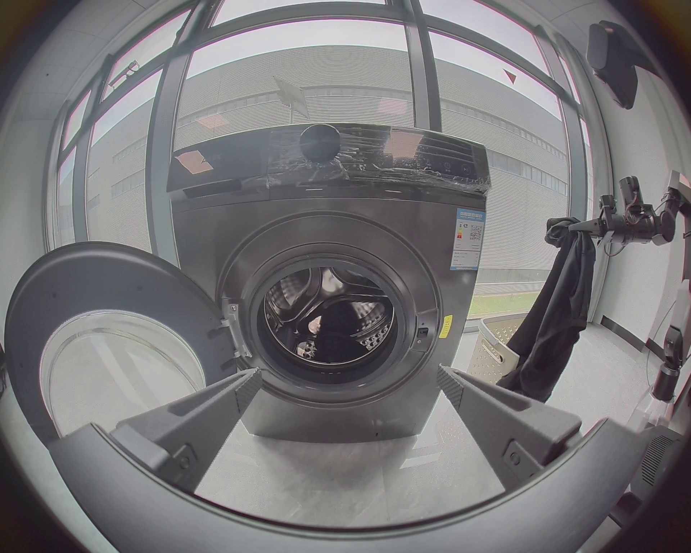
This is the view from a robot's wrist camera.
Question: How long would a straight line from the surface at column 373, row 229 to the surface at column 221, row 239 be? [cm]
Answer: 26.0 cm

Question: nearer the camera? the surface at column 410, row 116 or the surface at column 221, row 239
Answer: the surface at column 221, row 239

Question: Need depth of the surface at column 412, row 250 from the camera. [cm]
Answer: 30.3 cm

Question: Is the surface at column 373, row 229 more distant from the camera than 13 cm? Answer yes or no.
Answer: yes

